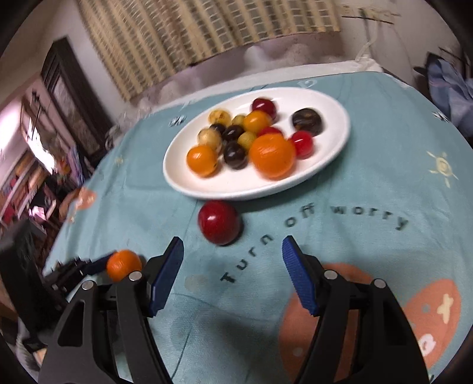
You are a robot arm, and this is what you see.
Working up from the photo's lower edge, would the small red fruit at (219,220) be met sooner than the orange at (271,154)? yes
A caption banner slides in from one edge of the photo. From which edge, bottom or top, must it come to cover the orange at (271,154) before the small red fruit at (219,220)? top
